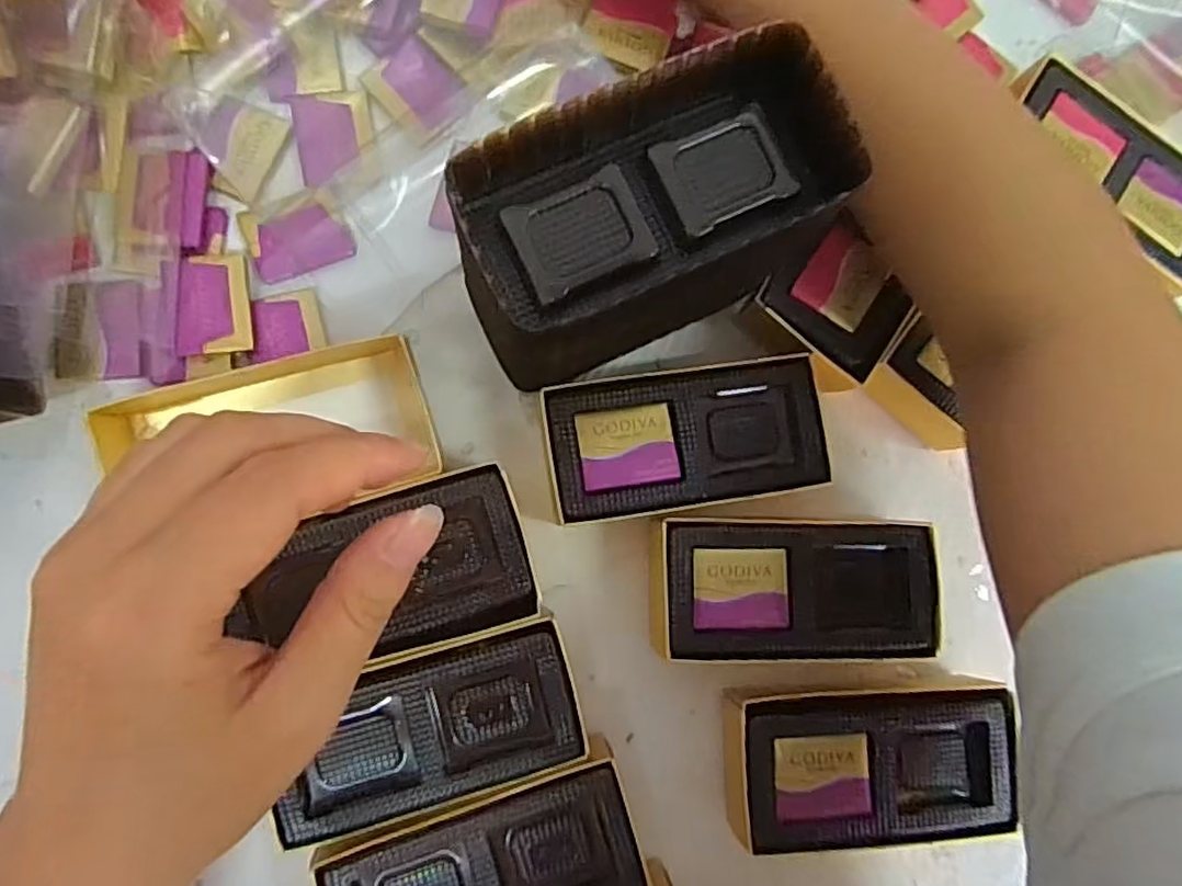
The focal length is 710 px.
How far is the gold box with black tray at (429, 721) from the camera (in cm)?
27.4
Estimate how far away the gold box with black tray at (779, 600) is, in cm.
29.5
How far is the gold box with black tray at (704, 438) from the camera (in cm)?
29.7
